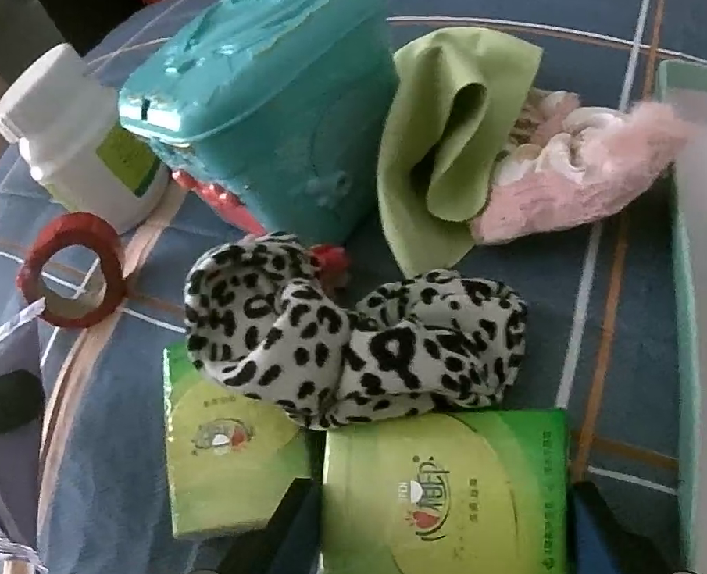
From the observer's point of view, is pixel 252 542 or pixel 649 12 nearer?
pixel 252 542

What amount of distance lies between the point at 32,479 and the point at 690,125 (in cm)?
30.5

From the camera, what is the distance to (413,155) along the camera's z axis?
0.149 metres

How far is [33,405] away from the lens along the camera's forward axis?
0.491 feet

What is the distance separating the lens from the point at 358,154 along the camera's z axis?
16.4cm

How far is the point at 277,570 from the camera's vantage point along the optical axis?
7.9 cm

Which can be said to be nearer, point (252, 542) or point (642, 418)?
point (252, 542)

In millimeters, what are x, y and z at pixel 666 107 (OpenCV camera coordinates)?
(91, -59, 117)

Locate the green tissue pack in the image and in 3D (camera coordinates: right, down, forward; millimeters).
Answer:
(449, 503), at (22, 51, 104)

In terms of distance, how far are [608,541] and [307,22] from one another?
0.502 feet

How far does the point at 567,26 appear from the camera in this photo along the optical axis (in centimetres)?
23.0

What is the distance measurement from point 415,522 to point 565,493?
0.122ft

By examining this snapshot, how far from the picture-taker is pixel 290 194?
0.154 metres

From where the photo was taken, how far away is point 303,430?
0.430 ft

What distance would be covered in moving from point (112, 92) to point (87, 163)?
0.040 metres

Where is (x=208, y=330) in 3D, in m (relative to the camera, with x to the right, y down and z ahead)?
(-0.036, 0.010, 0.117)

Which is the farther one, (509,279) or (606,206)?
(509,279)

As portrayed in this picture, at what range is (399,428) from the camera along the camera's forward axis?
0.118 metres
